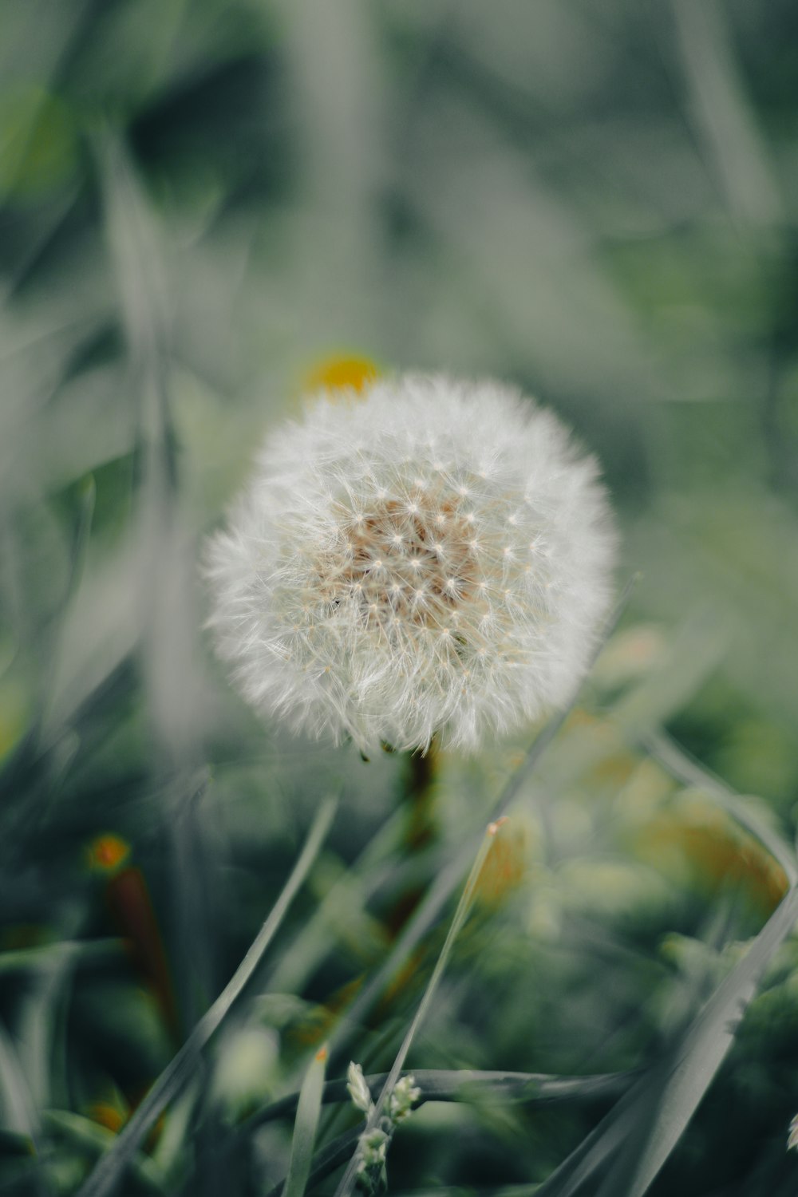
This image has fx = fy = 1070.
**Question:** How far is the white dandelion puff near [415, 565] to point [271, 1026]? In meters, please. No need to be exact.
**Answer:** About 0.06 m.

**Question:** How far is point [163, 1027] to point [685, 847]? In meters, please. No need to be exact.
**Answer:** About 0.07 m.

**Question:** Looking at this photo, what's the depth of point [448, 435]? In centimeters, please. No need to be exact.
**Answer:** Point [448, 435] sits about 12 cm away.

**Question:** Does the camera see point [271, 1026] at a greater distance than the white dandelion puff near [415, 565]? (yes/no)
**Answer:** Yes.

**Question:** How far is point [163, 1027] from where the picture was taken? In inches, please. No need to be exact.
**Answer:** Looks like 6 in.

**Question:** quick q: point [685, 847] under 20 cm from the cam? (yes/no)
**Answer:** Yes.

